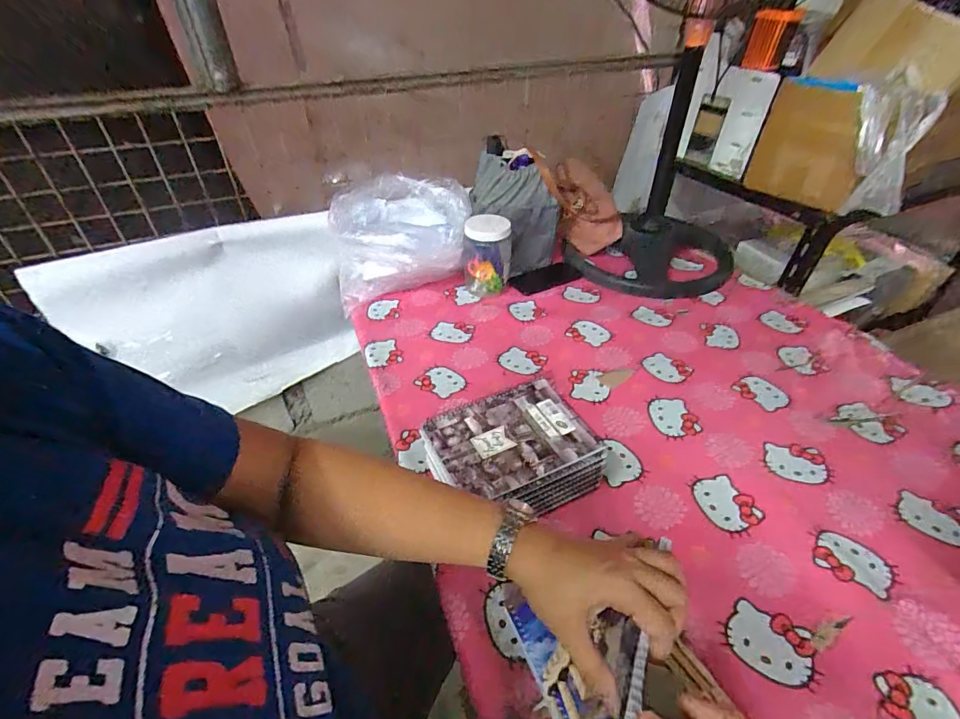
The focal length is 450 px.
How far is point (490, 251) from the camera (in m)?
0.933
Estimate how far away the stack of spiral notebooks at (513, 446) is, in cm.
60.8
